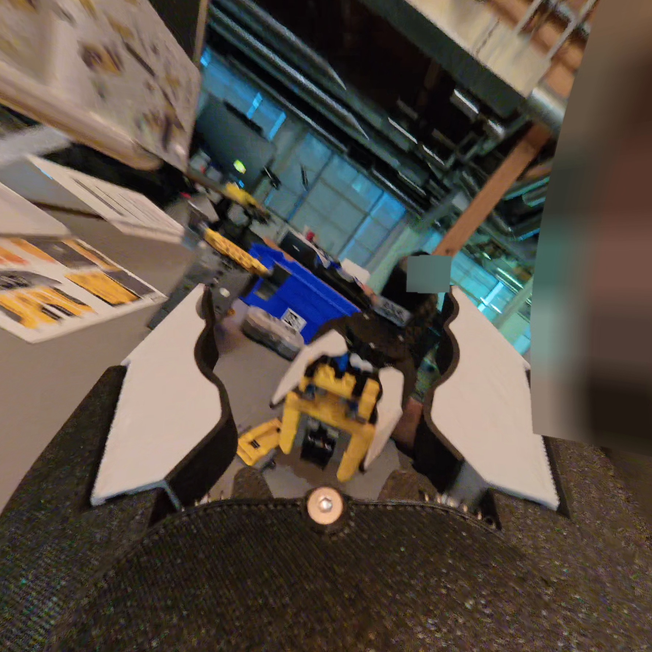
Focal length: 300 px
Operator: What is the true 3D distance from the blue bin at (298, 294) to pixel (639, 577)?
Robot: Approximately 20.3 in
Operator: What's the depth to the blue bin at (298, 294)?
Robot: Approximately 21.4 in
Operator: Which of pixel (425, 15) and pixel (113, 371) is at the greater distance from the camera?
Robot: Pixel (425, 15)
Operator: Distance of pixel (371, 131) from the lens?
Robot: Approximately 186.6 in
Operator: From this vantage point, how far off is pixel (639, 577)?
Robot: Approximately 1.9 in
